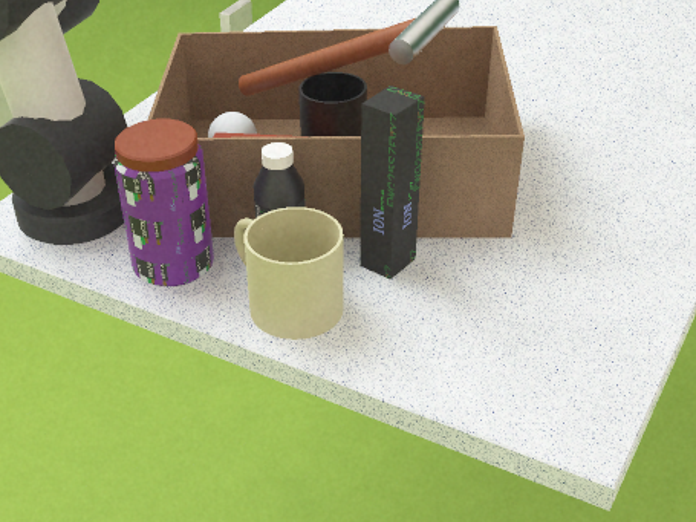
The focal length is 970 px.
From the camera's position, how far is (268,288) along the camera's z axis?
87.7cm

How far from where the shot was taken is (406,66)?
1199mm

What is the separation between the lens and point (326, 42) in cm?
118.0

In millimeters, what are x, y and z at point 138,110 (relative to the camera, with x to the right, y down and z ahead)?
(-278, -200, 1273)

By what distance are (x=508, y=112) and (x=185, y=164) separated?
1.163 ft

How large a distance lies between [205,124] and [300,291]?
437 mm

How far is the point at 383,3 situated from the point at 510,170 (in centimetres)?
64.4

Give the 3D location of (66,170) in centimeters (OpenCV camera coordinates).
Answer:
(-28.6, -9.3, 96.6)

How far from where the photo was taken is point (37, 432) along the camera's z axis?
1.970m

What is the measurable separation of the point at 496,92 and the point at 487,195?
0.607ft

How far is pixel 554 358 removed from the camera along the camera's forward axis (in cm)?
88.7

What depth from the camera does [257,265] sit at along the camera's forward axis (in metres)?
0.869

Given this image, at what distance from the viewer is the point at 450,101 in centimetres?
122.7

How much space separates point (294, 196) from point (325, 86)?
0.223 meters

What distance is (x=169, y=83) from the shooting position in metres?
1.097

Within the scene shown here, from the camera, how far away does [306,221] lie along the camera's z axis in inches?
36.65

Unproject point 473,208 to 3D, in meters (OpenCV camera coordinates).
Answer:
(0.128, -0.053, 1.015)
